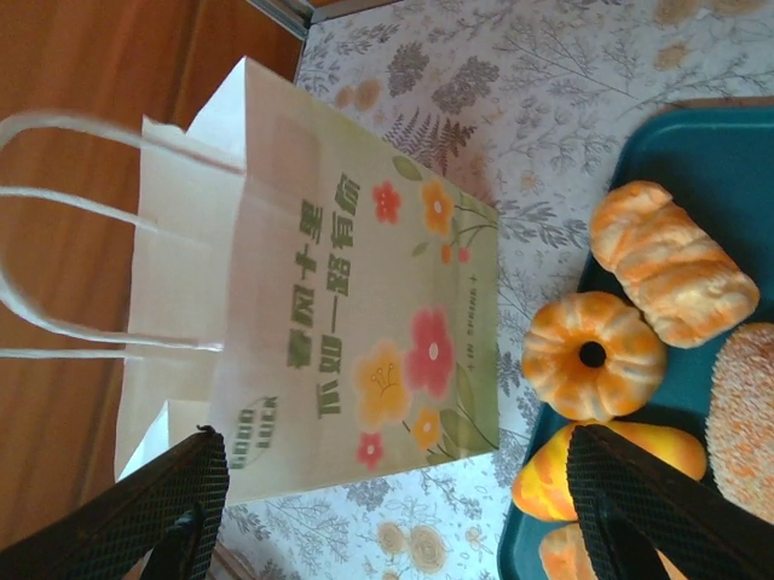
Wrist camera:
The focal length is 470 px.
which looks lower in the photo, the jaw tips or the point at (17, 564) the point at (17, 564)
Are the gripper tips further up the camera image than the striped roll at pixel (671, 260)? no
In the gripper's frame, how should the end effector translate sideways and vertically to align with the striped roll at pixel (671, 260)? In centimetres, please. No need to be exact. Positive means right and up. 17, -4
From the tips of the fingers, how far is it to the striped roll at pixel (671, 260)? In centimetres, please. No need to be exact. 26
